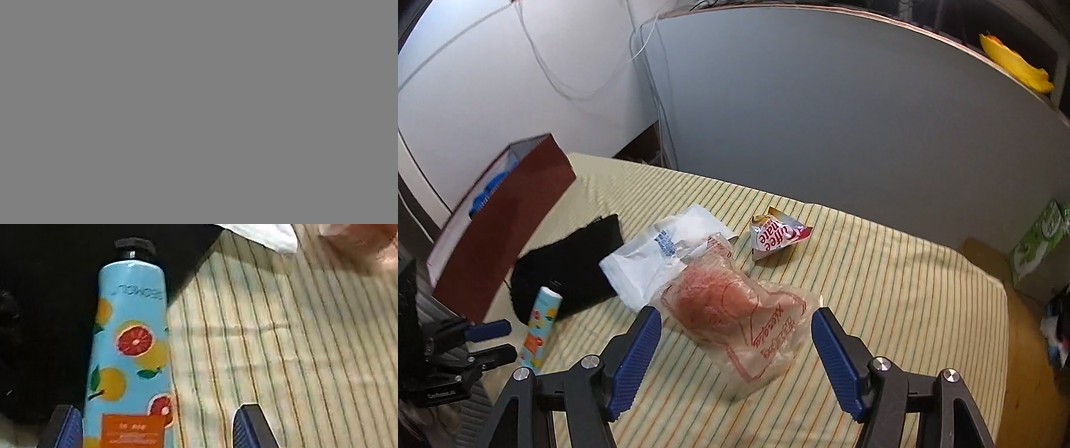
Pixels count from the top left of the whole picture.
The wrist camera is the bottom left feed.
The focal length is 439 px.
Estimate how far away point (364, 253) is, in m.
0.238
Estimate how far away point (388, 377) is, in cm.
21.0
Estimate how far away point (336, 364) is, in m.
0.206
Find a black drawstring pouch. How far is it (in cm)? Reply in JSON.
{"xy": [31, 265], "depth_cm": 15.6}
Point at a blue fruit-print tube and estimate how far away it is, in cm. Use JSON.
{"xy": [127, 407], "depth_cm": 14.5}
